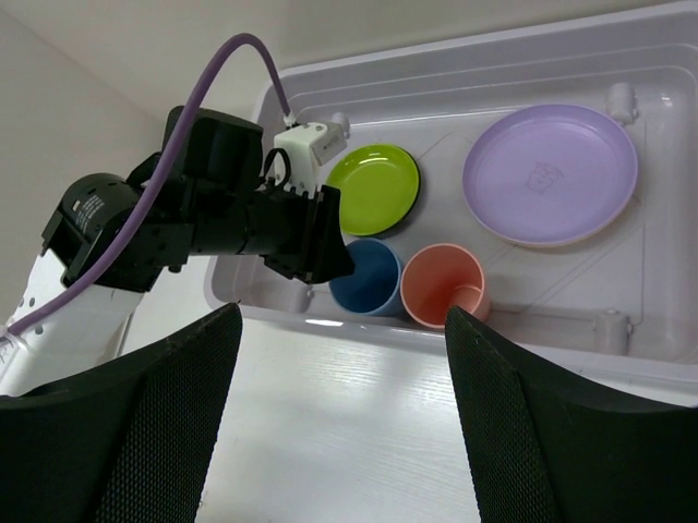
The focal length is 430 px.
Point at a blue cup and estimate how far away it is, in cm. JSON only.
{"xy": [369, 293], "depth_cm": 52.4}
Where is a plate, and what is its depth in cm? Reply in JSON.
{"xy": [551, 173], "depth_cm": 53.8}
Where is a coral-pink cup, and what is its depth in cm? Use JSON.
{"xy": [442, 277], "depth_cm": 50.3}
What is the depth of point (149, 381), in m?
0.085
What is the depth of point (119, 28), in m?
0.647
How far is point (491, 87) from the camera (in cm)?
58.6
